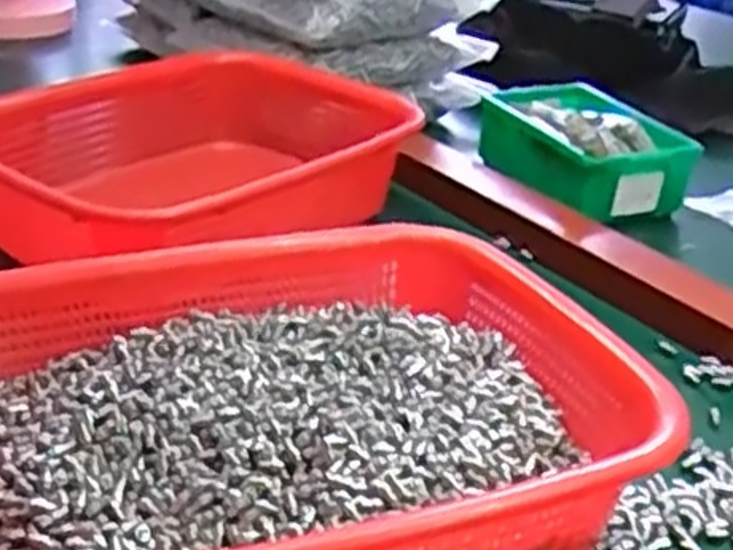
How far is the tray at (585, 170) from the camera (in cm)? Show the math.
Edges: (482, 100), (683, 200)
Actual span: about 16.9 cm
Apparent span = sqrt((683 - 482)^2 + (200 - 100)^2) = 225 px
Focal length: about 1010 px
Depth = focal length * actual span / apparent span = 1010 * 16.9 / 225 = 75.9 cm
